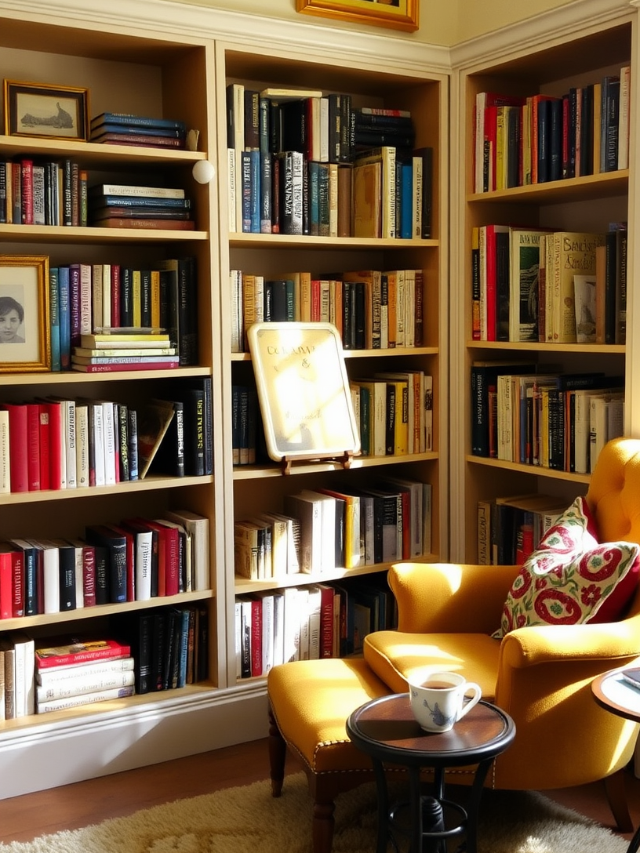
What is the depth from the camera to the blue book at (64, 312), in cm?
300.4
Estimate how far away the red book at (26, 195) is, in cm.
290.4
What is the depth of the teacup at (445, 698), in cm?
215.6
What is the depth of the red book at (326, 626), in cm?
351.0
